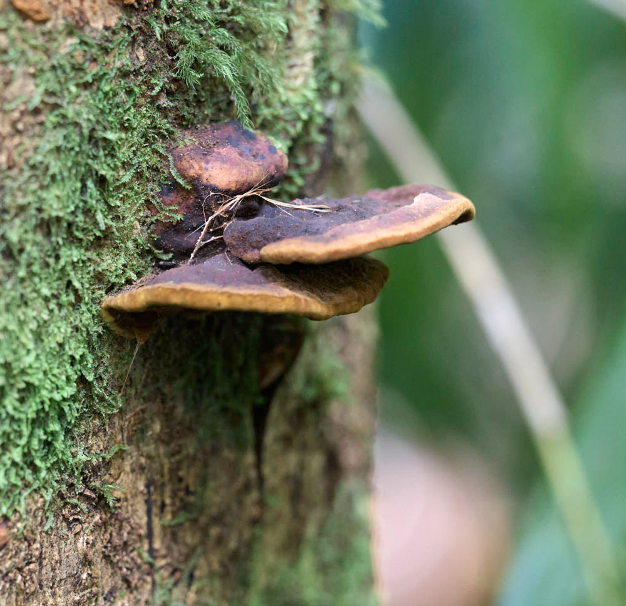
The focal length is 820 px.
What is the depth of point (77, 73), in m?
0.193
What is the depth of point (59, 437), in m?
0.201
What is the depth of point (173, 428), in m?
0.237
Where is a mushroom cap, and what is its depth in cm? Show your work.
Location: (246, 290)
Endpoints: (103, 303), (386, 280)
Size in pixels = sqrt((386 - 103)^2 + (303 - 280)^2) = 284 px
Physical size: about 6.6 cm
Distance from the camera = focal length * physical size / size in pixels = 820 * 6.6 / 284 = 19.1 cm
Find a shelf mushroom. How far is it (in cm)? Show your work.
Location: (269, 237)
Endpoints: (104, 302), (472, 212)
Size in pixels = sqrt((472 - 104)^2 + (302 - 212)^2) = 379 px
Physical size: about 9.3 cm
Distance from the camera = focal length * physical size / size in pixels = 820 * 9.3 / 379 = 20.1 cm
